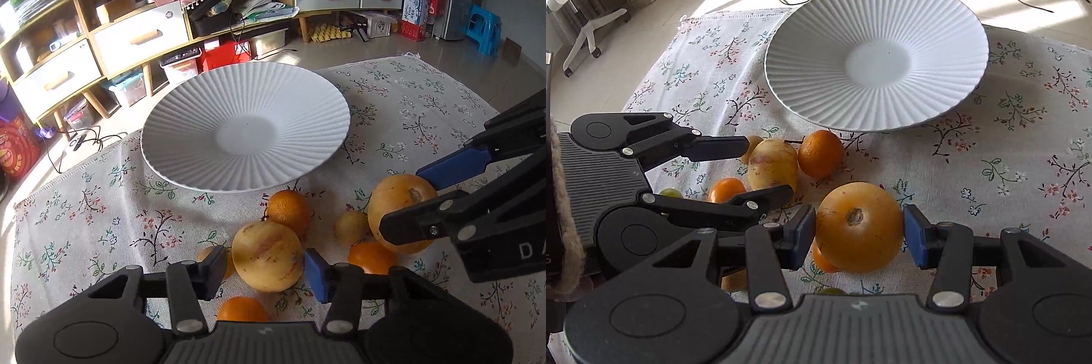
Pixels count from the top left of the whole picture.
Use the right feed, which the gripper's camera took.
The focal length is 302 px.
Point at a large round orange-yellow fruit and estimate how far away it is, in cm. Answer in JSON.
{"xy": [859, 227], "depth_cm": 13.1}
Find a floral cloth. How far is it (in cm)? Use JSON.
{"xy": [1063, 150], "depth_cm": 22.1}
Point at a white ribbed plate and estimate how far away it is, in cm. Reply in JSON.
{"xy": [820, 94], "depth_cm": 25.9}
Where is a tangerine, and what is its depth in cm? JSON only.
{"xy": [820, 152], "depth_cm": 22.0}
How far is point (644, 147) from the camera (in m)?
0.147
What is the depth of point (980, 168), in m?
0.226
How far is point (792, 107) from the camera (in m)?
0.234
